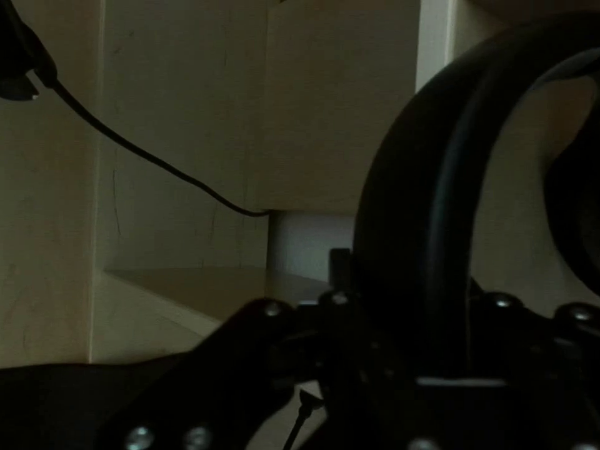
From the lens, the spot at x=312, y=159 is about 60.4 cm away.
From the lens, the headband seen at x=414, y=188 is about 12.2 cm away.
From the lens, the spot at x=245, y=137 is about 66.5 cm away.
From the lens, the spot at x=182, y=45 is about 60.1 cm away.
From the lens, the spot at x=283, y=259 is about 69.0 cm away.
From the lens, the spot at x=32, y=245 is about 52.8 cm away.
